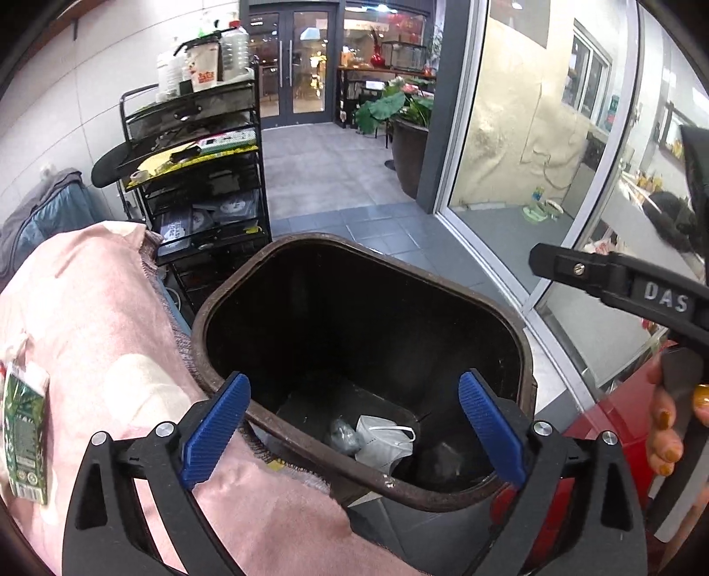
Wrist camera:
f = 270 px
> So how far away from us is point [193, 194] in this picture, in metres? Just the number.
0.61
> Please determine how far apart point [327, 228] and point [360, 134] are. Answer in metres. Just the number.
2.54
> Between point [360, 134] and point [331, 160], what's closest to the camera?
point [331, 160]
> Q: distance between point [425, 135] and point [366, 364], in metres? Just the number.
1.62
